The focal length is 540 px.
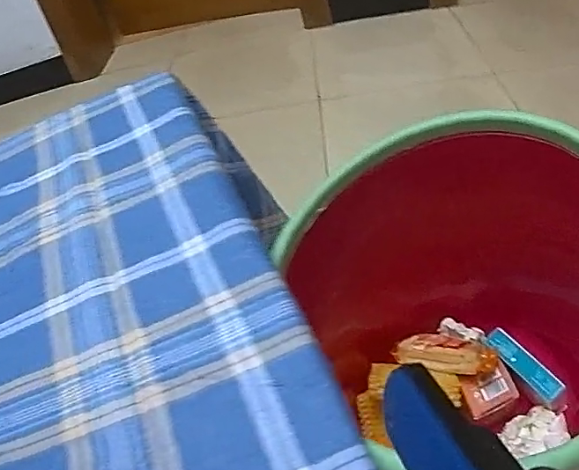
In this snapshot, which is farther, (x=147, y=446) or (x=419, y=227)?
(x=419, y=227)

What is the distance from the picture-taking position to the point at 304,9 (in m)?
1.725

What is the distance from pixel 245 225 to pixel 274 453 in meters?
0.137

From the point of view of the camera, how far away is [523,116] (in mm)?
328

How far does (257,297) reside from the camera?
264mm

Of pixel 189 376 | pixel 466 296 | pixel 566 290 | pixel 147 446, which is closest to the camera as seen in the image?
pixel 147 446

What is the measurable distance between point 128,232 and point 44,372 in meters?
0.104

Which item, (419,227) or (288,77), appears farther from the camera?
(288,77)

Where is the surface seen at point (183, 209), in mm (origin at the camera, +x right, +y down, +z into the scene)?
(-64, -16, 326)

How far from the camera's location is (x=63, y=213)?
0.349 metres

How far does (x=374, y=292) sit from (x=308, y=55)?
52.62 inches

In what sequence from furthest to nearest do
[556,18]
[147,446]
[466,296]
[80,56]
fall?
[80,56] → [556,18] → [466,296] → [147,446]

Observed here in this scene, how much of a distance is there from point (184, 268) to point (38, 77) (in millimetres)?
1926

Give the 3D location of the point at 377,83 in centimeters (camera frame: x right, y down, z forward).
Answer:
(25.2, -40.9, 143.6)

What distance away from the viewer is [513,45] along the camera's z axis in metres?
1.453

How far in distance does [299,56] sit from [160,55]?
564 millimetres

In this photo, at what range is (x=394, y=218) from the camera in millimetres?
398

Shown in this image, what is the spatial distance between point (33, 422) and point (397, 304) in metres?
0.317

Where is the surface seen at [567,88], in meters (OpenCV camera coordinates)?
(0.751, -0.368, 1.262)

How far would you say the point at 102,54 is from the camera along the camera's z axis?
1934 mm

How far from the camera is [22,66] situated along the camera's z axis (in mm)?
1849

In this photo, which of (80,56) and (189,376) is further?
(80,56)

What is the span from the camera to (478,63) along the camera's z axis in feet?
4.650
